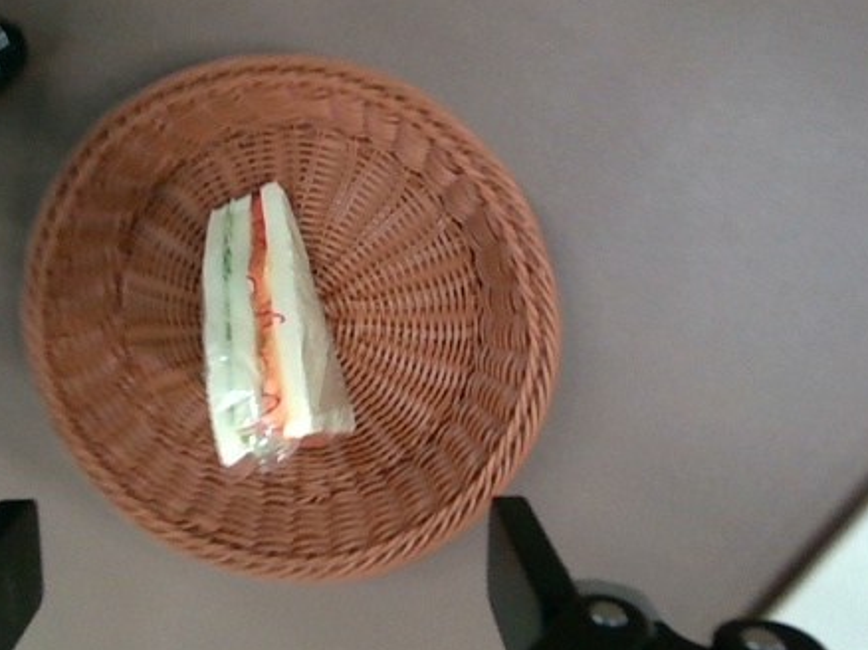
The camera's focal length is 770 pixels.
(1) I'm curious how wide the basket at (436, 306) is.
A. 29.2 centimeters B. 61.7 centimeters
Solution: A. 29.2 centimeters
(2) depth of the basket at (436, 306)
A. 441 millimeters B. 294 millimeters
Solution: A. 441 millimeters
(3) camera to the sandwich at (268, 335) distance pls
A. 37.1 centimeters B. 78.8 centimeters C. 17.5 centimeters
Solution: A. 37.1 centimeters
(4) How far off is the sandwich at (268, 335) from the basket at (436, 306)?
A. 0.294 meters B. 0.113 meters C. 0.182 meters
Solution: B. 0.113 meters
